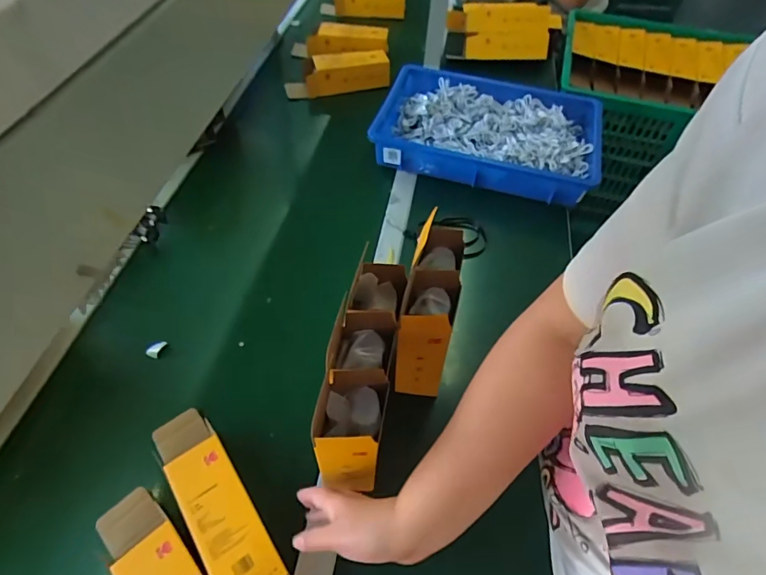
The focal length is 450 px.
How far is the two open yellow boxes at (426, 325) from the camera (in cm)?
58.3
